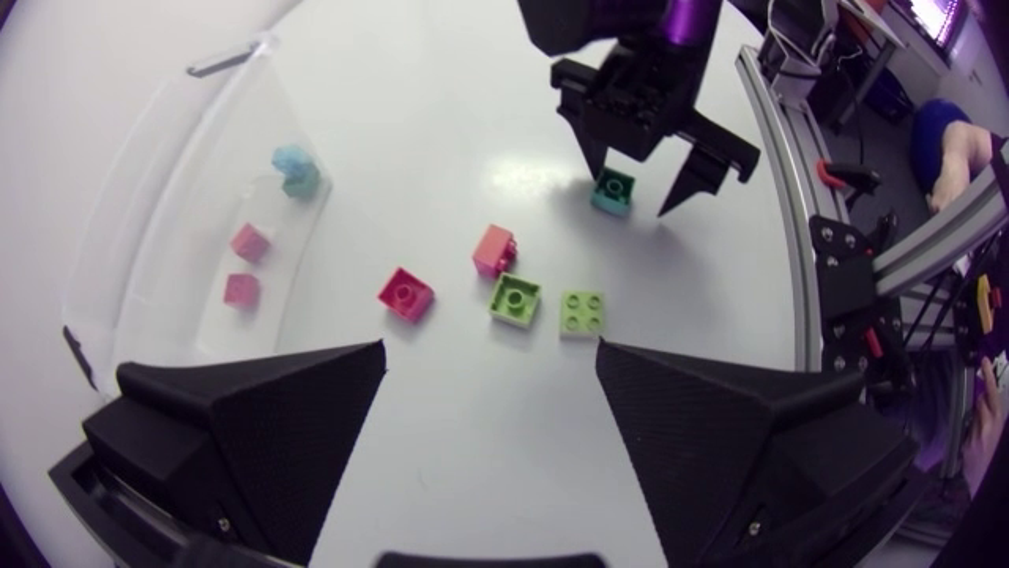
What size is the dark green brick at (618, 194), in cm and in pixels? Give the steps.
Actual size ≈ 3.3 cm
Edges: (596, 186), (632, 199)
Apparent size = √((632 − 596)² + (199 − 186)²) = 38 px
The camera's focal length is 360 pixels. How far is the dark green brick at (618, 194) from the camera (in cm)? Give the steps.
Depth = focal length × actual size / apparent size = 360 × 3.3 / 38 = 31.3 cm
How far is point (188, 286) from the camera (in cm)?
17.2
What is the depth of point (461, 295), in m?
0.288
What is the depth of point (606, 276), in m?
0.280
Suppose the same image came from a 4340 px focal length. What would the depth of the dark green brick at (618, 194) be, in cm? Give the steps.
Depth = focal length × actual size / apparent size = 4340 × 3.3 / 38 = 376.9 cm
